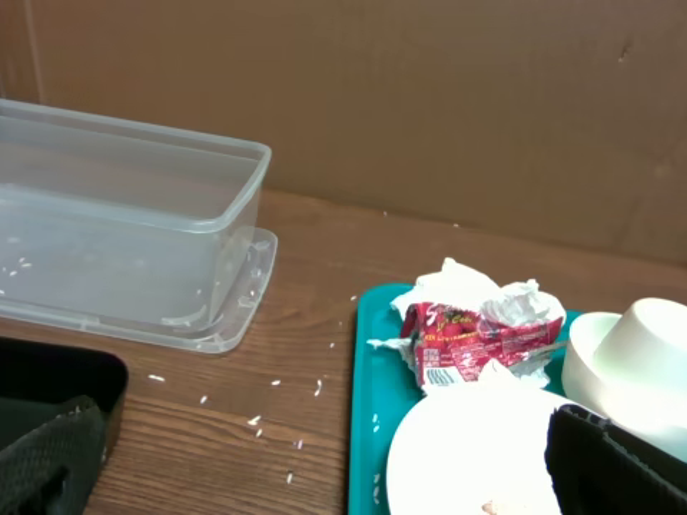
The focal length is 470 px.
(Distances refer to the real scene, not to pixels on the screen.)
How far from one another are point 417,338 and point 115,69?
502 millimetres

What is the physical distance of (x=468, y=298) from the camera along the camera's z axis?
1.272 ft

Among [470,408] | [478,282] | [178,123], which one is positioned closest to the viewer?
[470,408]

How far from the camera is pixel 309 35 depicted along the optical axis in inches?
20.61

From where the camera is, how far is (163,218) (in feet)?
0.941

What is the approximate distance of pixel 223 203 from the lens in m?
0.476

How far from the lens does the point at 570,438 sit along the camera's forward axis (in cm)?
8.9

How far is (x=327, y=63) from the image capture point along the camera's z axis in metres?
0.538

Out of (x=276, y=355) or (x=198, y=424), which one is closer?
(x=198, y=424)

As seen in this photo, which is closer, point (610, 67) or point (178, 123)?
point (610, 67)

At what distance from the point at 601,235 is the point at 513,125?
0.198 m

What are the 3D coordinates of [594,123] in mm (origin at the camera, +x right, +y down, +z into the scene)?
(291, -155, 546)

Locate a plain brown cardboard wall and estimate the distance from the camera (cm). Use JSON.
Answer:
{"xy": [441, 115], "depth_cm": 55.7}

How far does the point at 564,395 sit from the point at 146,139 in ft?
1.398

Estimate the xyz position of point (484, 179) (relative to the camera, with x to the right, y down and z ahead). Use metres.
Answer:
(0.177, -0.099, 0.593)

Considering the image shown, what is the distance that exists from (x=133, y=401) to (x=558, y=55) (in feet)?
1.744

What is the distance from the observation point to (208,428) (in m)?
0.283

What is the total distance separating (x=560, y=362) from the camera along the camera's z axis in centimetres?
36.7
